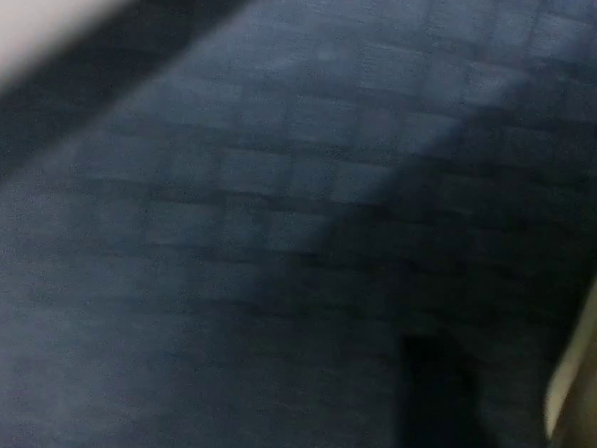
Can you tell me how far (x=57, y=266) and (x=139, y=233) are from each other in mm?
14

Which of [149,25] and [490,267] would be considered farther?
[490,267]

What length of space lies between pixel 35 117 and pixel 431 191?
70mm

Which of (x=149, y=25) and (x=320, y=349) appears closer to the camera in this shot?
(x=149, y=25)

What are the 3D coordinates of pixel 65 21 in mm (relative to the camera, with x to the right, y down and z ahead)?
(-35, -30, 95)

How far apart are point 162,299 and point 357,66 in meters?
0.05

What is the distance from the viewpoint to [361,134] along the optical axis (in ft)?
0.37

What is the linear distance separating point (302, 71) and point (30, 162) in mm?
46

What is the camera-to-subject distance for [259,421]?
0.13 meters

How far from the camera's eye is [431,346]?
133 millimetres

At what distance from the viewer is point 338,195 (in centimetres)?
11.6

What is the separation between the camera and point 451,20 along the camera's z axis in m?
0.11

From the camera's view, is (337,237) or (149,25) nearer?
(149,25)

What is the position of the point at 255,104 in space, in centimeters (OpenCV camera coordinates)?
(-0.7, -2.0, 10.6)

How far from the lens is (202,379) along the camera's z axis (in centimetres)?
11.9

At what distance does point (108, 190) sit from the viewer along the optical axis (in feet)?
0.34

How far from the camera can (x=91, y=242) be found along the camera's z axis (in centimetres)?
10.5

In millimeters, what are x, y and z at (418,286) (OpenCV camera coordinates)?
(24, 12, 128)

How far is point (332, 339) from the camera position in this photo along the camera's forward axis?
0.412ft

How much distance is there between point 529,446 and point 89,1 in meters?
0.13

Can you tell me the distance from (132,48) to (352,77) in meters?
0.04
